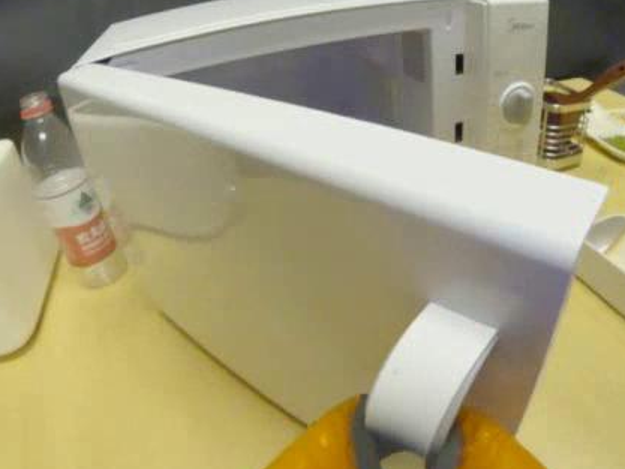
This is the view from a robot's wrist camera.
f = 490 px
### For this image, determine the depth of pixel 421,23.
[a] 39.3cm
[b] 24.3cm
[a]

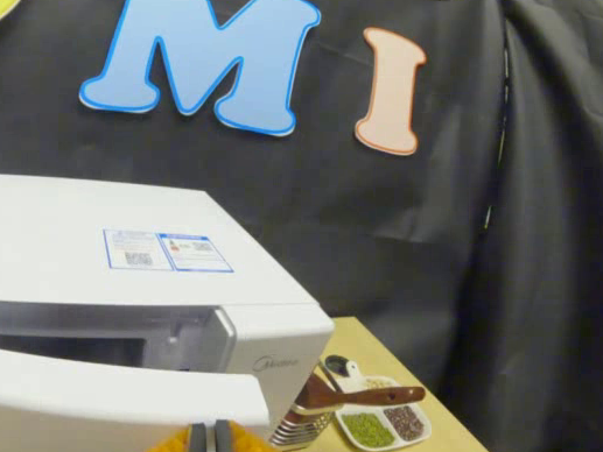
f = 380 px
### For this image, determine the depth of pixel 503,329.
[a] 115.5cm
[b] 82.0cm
[b]

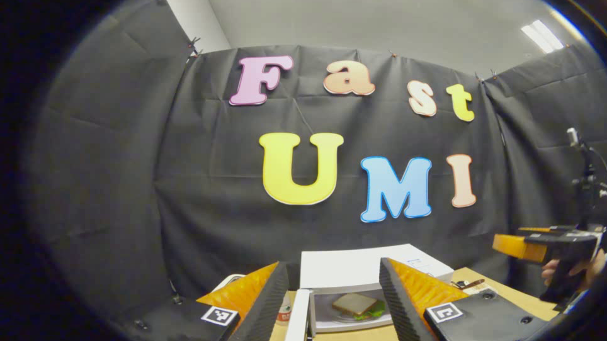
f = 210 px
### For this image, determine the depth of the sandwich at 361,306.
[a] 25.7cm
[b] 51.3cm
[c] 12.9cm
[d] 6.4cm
[b]

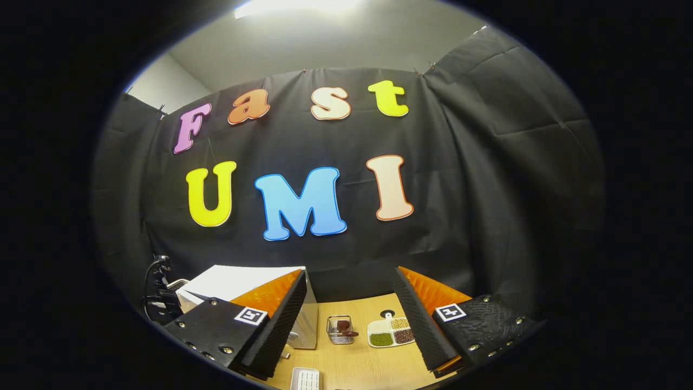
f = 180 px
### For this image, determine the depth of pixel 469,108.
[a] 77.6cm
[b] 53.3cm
[b]

